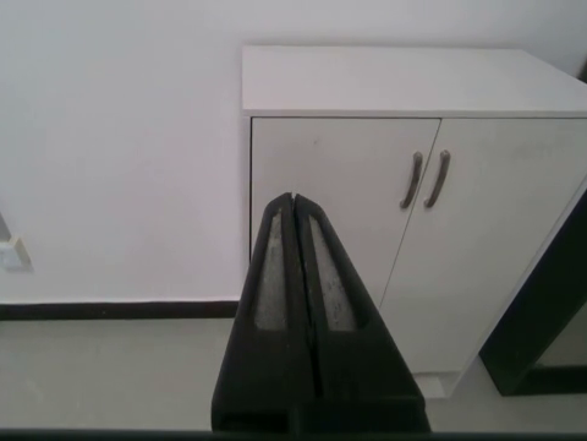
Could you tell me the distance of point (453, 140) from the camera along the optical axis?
594 millimetres

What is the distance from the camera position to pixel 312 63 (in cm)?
68.2

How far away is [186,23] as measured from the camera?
2.372ft

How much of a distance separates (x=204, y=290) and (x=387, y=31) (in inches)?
32.29

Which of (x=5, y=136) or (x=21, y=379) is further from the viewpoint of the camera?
(x=21, y=379)

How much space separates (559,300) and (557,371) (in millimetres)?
337

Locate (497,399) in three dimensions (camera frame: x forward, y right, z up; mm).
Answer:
(1165, 569, -504)

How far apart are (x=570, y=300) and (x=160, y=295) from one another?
1026 millimetres

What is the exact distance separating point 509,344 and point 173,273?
0.926 meters

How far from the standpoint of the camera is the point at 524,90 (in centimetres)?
64.3

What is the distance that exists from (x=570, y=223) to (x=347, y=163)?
1.966ft

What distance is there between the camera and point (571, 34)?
832 millimetres

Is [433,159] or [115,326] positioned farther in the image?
[115,326]

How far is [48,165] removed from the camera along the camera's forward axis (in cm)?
86.0

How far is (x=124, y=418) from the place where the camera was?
1003 millimetres

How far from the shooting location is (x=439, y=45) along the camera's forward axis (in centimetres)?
80.7

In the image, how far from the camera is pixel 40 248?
100.5 cm

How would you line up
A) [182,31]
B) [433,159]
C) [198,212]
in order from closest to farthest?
[433,159] → [182,31] → [198,212]

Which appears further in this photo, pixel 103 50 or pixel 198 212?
pixel 198 212

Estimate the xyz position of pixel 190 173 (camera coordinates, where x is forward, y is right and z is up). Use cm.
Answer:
(91.8, -24.1, 10.9)

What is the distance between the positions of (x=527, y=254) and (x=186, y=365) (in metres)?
0.887

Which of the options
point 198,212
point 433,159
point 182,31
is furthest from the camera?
point 198,212

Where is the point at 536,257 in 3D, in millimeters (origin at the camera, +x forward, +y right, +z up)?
(776, 446, -69)
